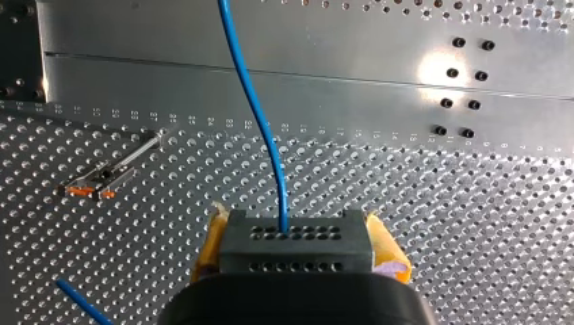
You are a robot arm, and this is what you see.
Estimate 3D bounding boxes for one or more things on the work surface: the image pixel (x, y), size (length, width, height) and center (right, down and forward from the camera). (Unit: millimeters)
- metal clamp: [103, 180]; [38, 17, 160]; [-145, -2, 365] mm

